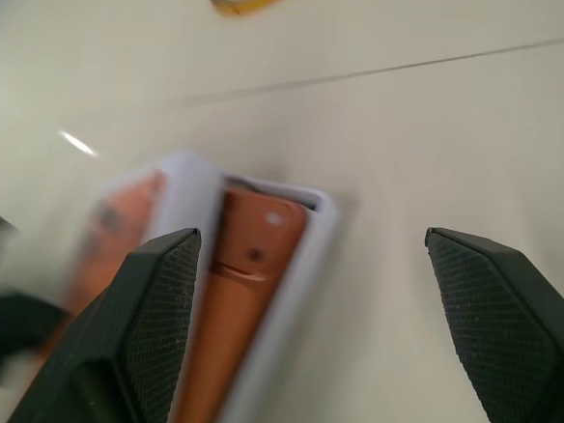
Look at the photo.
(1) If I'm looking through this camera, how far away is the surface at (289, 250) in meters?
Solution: 0.176 m
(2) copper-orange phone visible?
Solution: yes
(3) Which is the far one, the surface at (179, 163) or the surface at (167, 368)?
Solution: the surface at (179, 163)
